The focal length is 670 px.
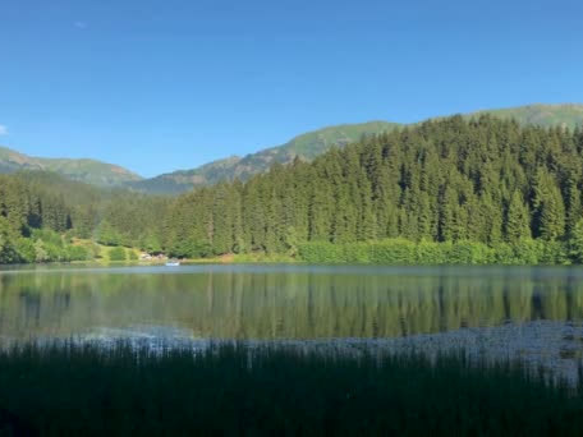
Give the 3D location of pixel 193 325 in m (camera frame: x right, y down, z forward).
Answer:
(-5.08, 5.54, 34.88)

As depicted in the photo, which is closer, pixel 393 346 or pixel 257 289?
pixel 393 346

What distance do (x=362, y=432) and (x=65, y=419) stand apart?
513 centimetres

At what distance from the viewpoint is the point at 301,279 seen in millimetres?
76674

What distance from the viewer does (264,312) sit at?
40.2 meters

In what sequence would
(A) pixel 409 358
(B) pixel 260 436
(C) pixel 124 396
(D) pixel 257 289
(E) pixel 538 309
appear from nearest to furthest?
(B) pixel 260 436, (C) pixel 124 396, (A) pixel 409 358, (E) pixel 538 309, (D) pixel 257 289

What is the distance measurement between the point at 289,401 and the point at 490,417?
146 inches

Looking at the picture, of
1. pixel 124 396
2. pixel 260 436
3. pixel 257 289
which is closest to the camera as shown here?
pixel 260 436

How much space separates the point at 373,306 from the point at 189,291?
20.9m

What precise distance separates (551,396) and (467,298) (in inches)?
1390

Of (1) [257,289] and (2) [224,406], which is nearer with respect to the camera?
(2) [224,406]

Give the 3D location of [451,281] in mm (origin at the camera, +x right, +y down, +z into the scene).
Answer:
(15953, 6305, 67540)

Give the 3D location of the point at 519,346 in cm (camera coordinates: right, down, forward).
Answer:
(868, 489, 2589)

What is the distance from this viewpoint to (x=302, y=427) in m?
11.5

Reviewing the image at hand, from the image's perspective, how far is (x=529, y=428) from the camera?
11454 millimetres

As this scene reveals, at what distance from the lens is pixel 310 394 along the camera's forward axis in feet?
44.7

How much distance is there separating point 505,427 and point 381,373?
4.48 meters

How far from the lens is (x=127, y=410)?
12.2m

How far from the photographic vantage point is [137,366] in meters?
17.3

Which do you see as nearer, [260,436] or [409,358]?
[260,436]

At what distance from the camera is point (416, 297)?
4949 cm

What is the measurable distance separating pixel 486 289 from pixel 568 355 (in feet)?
110

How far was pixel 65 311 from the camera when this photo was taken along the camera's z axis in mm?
42129
